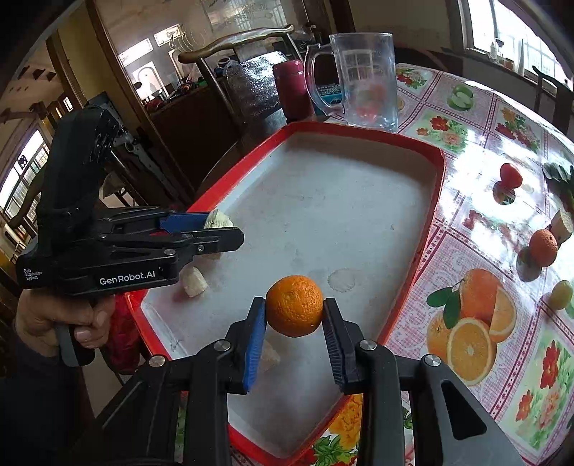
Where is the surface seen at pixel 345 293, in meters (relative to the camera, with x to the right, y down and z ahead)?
(0.038, 0.033, 0.154)

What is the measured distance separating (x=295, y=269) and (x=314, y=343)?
61 millimetres

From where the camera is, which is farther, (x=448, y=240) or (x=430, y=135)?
(x=430, y=135)

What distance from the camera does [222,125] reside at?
95.4 cm

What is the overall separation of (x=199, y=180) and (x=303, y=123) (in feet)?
3.469

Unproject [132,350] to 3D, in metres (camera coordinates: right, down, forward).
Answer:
(-0.414, 0.269, 0.411)

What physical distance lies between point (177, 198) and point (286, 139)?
1.060 metres

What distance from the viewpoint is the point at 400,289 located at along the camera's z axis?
14.0 centimetres

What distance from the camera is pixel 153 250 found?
105 mm

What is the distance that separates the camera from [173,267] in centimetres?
10.9

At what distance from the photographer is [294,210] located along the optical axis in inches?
8.42

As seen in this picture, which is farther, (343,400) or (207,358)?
(343,400)

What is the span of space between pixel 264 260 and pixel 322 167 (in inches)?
5.08

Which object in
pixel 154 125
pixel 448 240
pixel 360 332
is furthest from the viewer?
pixel 154 125

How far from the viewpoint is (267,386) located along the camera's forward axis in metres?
0.127

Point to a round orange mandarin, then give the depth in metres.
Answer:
(295, 305), 0.111 metres

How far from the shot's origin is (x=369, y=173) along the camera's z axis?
0.716 ft

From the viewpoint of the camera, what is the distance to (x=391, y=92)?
0.698ft
